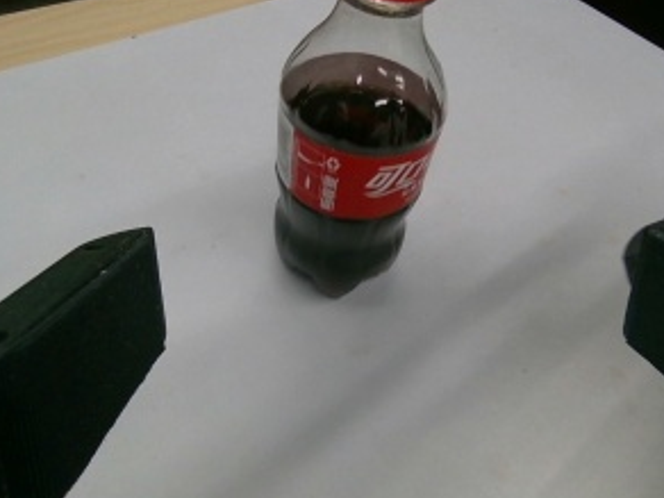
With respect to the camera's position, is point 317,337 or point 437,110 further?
point 317,337

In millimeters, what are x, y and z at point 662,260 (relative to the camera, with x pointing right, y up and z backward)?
(57, -2, -82)

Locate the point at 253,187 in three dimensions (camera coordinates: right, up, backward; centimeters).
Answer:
(-4.3, 3.4, -27.9)

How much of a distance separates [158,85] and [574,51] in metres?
0.34

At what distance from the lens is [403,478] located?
19.7 cm

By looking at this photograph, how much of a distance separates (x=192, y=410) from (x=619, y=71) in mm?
412

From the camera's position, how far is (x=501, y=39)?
40.2 centimetres

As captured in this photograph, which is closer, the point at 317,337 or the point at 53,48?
the point at 317,337

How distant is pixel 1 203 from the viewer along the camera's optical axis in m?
0.26

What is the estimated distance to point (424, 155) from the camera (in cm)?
17.4

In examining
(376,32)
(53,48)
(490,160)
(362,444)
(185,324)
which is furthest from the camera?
(53,48)

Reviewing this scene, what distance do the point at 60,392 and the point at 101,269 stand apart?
0.02 m

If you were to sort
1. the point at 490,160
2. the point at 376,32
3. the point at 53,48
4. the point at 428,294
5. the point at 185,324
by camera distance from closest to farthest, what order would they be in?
1. the point at 376,32
2. the point at 185,324
3. the point at 428,294
4. the point at 490,160
5. the point at 53,48

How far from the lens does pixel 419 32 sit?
15.4cm

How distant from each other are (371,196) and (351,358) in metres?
0.08

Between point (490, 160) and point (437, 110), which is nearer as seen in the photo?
point (437, 110)

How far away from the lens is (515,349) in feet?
0.77

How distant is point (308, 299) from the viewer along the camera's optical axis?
0.24m

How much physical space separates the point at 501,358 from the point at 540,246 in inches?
3.10

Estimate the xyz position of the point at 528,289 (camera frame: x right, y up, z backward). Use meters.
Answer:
(0.105, -0.022, -0.257)

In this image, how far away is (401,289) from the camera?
0.25 metres

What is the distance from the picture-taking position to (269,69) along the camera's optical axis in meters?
0.34

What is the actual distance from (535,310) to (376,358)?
0.295 feet
